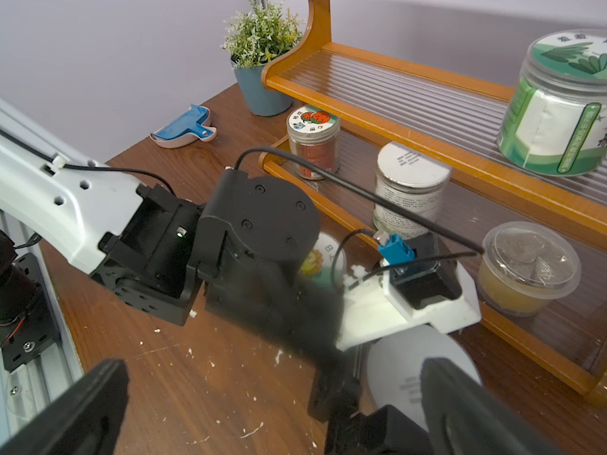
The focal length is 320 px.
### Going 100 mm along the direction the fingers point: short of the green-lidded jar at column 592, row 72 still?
Yes.

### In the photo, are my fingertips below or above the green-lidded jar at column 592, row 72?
The fingertips appear below the green-lidded jar at column 592, row 72 in the photo.

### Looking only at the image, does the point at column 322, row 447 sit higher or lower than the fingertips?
The point at column 322, row 447 is lower in the image.

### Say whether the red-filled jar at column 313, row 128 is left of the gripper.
No.

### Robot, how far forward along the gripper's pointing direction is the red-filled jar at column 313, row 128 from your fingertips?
16 in in the pointing direction.

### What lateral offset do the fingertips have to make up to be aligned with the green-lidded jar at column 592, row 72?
It's 9 in to the right.

